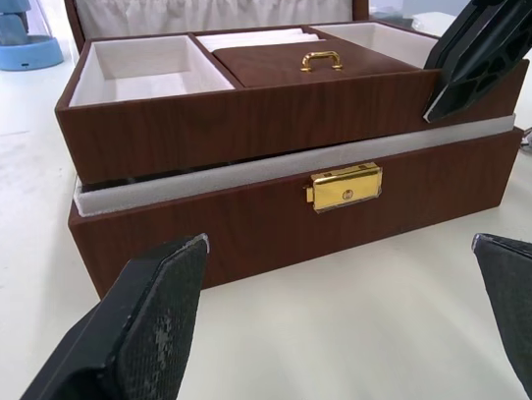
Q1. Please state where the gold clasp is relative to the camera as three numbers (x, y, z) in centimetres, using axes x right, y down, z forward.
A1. 1.9, -1.1, 17.2

